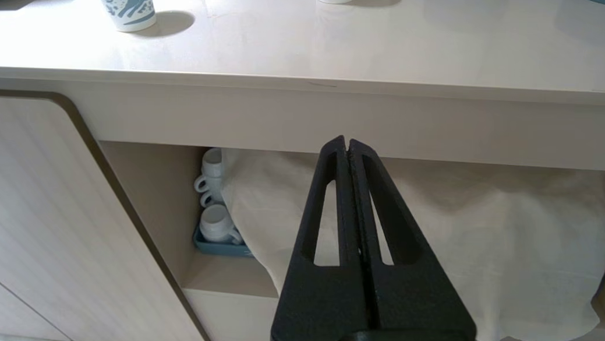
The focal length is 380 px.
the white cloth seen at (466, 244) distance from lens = 25.3 inches
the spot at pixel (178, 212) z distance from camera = 28.4 inches
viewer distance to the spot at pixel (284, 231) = 27.9 inches
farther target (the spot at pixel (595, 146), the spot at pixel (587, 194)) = The spot at pixel (587, 194)
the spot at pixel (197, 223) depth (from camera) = 31.6 inches
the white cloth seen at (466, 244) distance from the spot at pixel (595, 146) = 12.1 inches
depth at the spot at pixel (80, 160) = 19.4 inches
